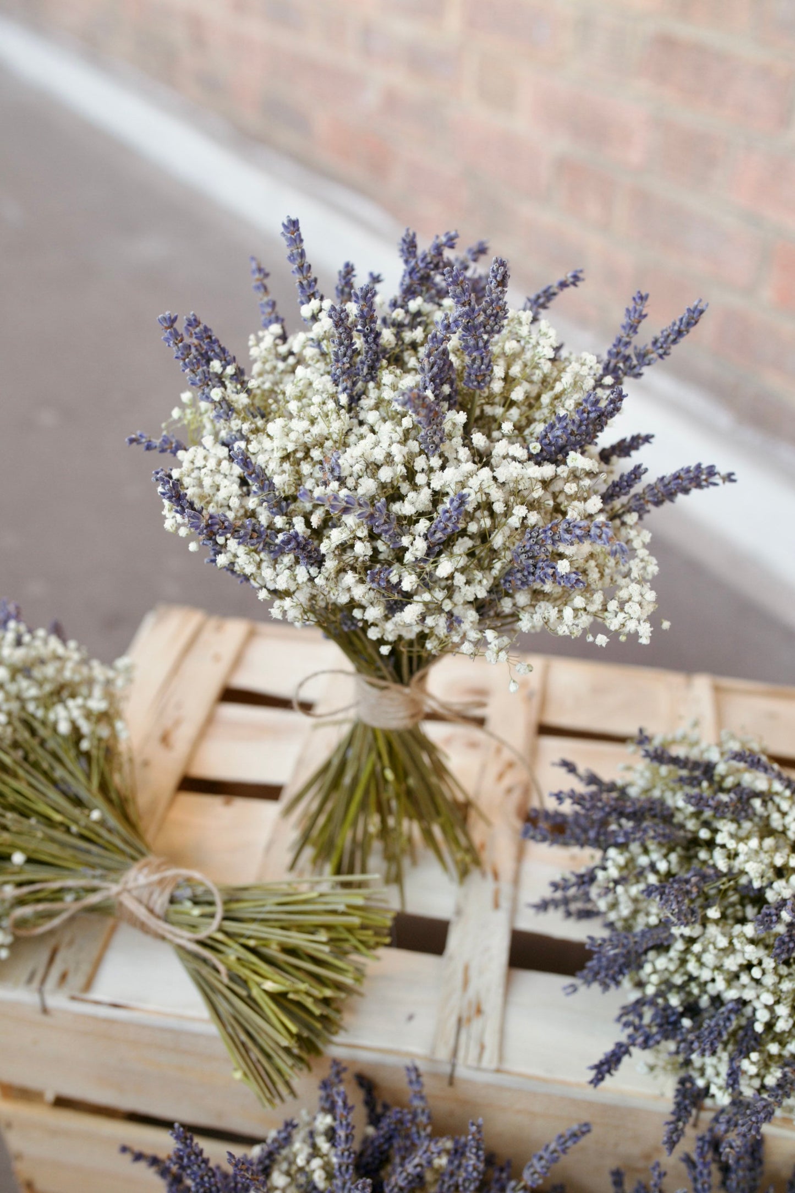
length of the bundle of green stems at <383, 784> (mm): 132
distance the bundle of green stems at <383, 784> to the dried flower arrangement on crate at <414, 501> (mm): 207
width of the bundle of green stems at <383, 784> (mm): 87
the dried flower arrangement on crate at <414, 501> width, estimated (mm): 246
